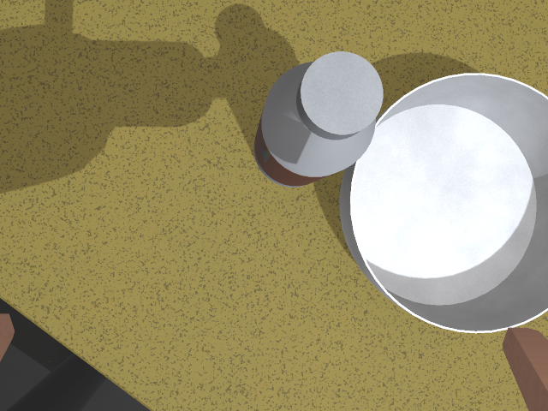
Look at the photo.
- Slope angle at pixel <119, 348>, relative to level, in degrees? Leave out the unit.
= 0
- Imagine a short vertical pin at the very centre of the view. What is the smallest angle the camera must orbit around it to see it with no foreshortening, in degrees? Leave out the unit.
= 85
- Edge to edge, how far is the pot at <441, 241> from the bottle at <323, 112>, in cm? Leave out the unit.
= 0.6
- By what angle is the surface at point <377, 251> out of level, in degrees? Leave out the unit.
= 0
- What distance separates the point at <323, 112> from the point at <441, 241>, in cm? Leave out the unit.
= 18.9
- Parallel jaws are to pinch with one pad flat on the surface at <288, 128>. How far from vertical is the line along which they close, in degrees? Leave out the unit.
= 68
